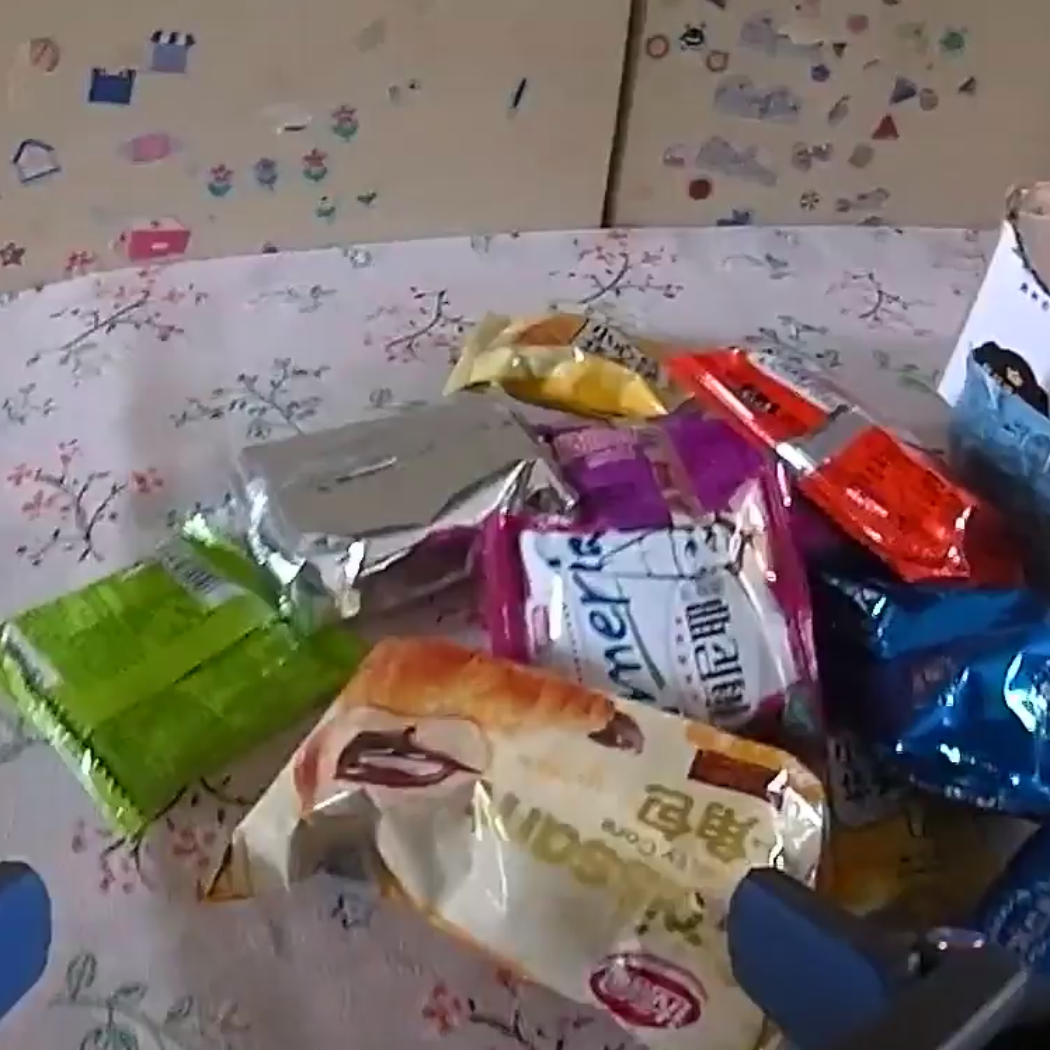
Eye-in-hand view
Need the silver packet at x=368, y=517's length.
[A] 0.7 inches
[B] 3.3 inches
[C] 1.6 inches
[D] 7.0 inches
B
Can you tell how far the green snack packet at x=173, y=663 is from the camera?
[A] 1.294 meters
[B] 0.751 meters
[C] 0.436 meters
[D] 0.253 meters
D
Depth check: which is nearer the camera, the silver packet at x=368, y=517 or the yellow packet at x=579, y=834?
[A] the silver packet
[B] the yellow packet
B
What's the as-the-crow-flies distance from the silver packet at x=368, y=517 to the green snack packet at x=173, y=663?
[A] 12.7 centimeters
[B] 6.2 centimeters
B
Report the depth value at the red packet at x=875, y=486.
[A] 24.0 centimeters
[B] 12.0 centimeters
A
